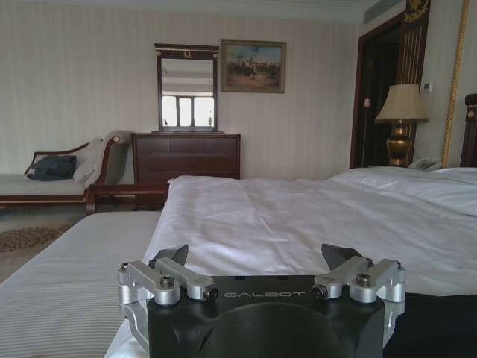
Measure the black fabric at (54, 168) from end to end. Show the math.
Real size: about 39.9 cm
Endpoints: (32, 168), (74, 168)
Apparent size = 74 - 32 = 42 px
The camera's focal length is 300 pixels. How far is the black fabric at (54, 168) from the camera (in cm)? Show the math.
Distance from the camera = focal length * real size / apparent size = 300 * 39.9 / 42 = 285.0 cm
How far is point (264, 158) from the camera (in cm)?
375.5
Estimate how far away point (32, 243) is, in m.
2.258
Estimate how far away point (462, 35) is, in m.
2.235
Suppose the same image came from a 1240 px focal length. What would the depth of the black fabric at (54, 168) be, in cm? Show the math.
Distance from the camera = focal length * real size / apparent size = 1240 * 39.9 / 42 = 1178.0 cm
